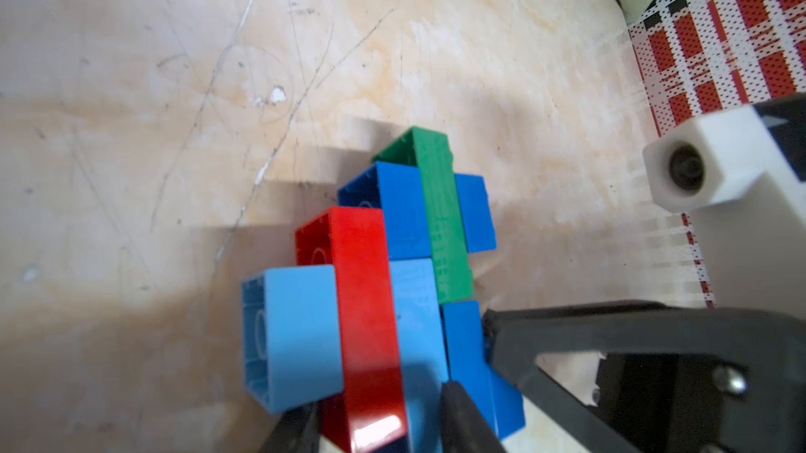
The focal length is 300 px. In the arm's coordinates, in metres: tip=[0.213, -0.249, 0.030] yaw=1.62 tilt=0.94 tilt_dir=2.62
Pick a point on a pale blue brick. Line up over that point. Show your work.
Pale blue brick: at (415, 315)
Going straight down, the gripper lands at: (379, 399)
Error right in the image ~ 0.006 m
Error up in the image ~ 0.024 m
Image right, in the arm's axes = (cos(yaw), sin(yaw)) = (cos(1.62), sin(1.62)) = (-0.049, 0.999)
Image up, in the arm's axes = (-sin(yaw), cos(yaw)) = (-0.999, -0.049)
Move = error right * image right + error up * image up = 0.006 * (-0.049, 0.999) + 0.024 * (-0.999, -0.049) = (-0.024, 0.005) m
Goal = tip + move = (0.213, -0.249) + (-0.024, 0.005) = (0.189, -0.244) m
Length of the move = sqrt((-0.024)**2 + 0.005**2) = 0.025 m
Lined up before moving (within 0.02 m)? 0.025 >= 0.02, so no
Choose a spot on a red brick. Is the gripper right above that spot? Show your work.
Red brick: at (364, 297)
Going straight down, the gripper lands at: (379, 399)
Error right in the image ~ -0.014 m
Error up in the image ~ 0.029 m
Image right, in the arm's axes = (cos(yaw), sin(yaw)) = (cos(1.62), sin(1.62)) = (-0.049, 0.999)
Image up, in the arm's axes = (-sin(yaw), cos(yaw)) = (-0.999, -0.049)
Move = error right * image right + error up * image up = -0.014 * (-0.049, 0.999) + 0.029 * (-0.999, -0.049) = (-0.028, -0.015) m
Goal = tip + move = (0.213, -0.249) + (-0.028, -0.015) = (0.185, -0.264) m
Length of the move = sqrt((-0.028)**2 + (-0.015)**2) = 0.032 m
Lined up (within 0.02 m)? 0.032 >= 0.02, so no
